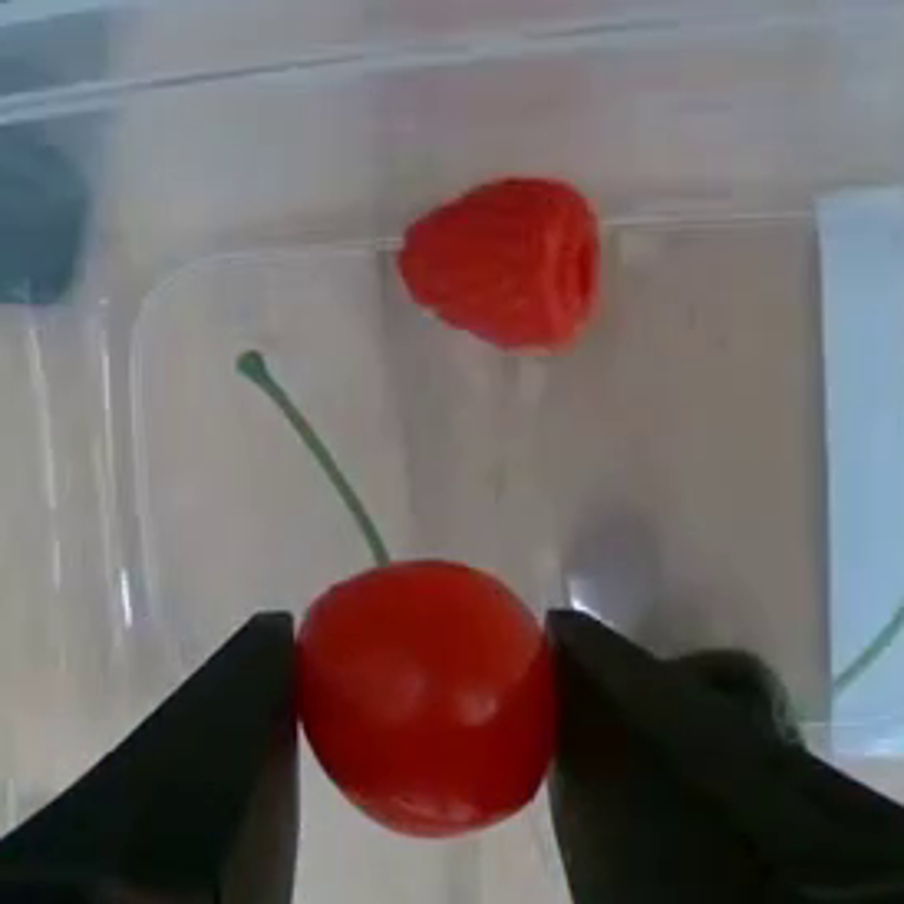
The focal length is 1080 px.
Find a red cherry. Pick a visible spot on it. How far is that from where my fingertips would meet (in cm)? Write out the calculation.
Where the fingertips would meet: pixel (432, 664), depth ~ 10.9 cm
Red cherry: pixel (423, 671), depth ~ 9.2 cm
Ahead = object depth - fingertip depth = 9.2 - 10.9 = -1.7 cm
Right of the fingertips ~ -0.2 cm
Down from the fingertips ~ -0.2 cm
Straight-line distance = sqrt(ahead**2 + right**2 + down**2) = sqrt((-1.7)**2 + (-0.2)**2 + (-0.2)**2) = 1.7 cm
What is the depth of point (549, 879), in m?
0.179
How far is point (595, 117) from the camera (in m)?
0.160
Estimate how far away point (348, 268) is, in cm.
17.1
